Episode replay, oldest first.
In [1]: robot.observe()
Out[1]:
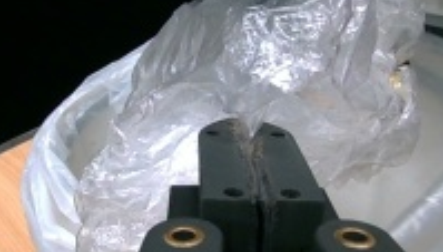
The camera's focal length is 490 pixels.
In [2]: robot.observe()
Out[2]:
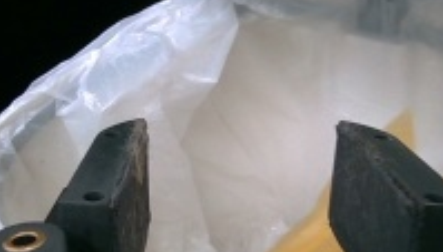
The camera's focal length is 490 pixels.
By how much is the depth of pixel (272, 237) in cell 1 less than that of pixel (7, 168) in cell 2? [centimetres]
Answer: 12.0 centimeters.
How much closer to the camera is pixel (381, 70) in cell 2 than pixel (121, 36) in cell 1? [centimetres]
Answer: 78.8 centimeters.
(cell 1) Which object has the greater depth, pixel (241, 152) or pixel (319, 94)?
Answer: Pixel (319, 94).
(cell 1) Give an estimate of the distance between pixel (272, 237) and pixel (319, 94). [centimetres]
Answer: Roughly 7.2 centimeters.
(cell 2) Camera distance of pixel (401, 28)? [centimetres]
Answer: Roughly 22.9 centimeters.
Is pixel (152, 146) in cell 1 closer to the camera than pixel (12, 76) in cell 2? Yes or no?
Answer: Yes.
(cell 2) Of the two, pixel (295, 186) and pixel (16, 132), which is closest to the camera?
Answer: Pixel (16, 132).
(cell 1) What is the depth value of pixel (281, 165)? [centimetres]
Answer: Roughly 9.3 centimeters.
